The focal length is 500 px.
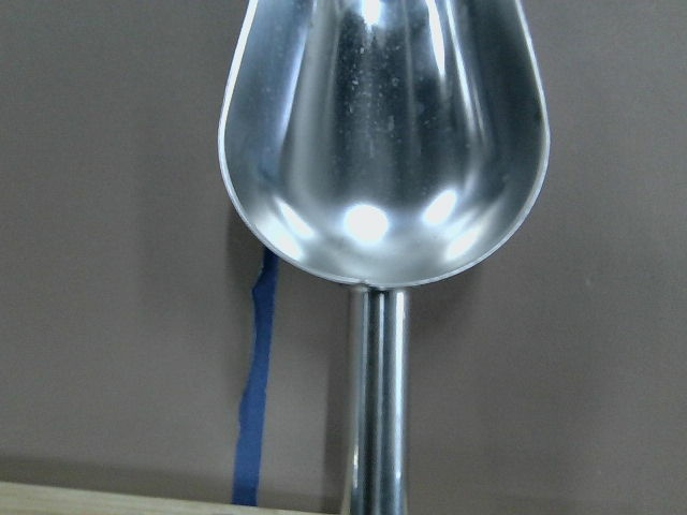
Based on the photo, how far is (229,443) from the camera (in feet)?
0.629

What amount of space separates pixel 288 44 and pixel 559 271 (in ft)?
0.422

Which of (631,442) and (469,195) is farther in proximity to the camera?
(631,442)

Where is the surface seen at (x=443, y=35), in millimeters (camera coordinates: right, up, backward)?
(35, 78, -175)

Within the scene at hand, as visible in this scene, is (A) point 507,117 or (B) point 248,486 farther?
(B) point 248,486

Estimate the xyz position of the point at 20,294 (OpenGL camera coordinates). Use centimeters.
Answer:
(-12.8, -1.5, -19.5)

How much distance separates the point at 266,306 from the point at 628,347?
0.138 metres

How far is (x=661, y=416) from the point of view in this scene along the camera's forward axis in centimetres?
18.6

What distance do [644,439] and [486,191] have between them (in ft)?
0.378

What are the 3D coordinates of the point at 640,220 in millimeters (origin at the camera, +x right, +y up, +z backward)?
(111, 13, -187)

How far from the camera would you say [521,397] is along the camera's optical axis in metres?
0.188

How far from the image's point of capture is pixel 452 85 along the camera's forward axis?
6.79 inches

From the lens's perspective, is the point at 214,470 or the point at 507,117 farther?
the point at 214,470

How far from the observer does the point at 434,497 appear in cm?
18.8

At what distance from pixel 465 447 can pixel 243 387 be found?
0.288ft

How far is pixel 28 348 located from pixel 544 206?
8.19 inches

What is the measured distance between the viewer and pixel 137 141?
0.638 ft

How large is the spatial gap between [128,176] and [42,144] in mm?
37

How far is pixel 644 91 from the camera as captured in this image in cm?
18.7

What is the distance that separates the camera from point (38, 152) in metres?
0.196

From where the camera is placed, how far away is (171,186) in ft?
0.636
